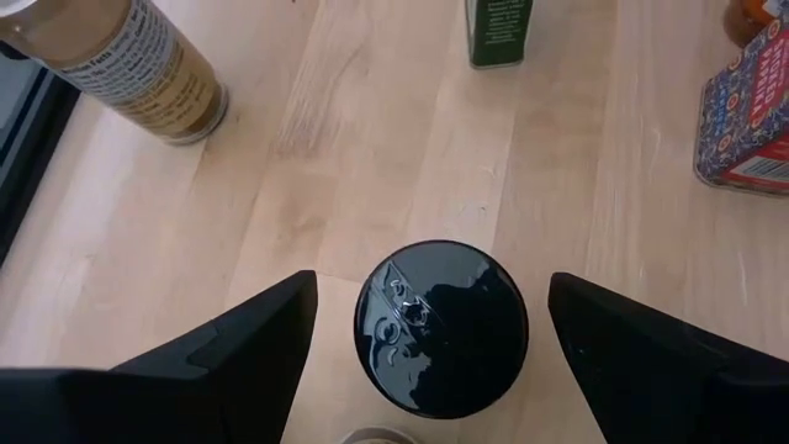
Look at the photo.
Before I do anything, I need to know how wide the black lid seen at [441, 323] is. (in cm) Approximately 4.4 centimetres
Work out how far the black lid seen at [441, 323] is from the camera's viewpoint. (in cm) Approximately 9.8 centimetres
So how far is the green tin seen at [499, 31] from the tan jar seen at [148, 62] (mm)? Approximately 179 millimetres
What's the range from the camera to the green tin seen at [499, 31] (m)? Approximately 0.210 metres
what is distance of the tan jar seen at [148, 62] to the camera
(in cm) Approximately 19.6 centimetres
